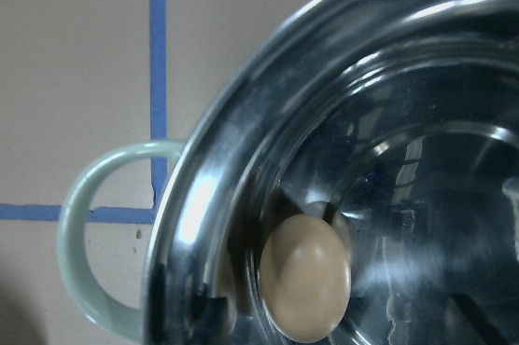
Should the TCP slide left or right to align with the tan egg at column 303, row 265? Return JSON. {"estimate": "left"}
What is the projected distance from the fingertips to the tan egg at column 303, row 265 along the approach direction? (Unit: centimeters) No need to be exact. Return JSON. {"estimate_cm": 3}
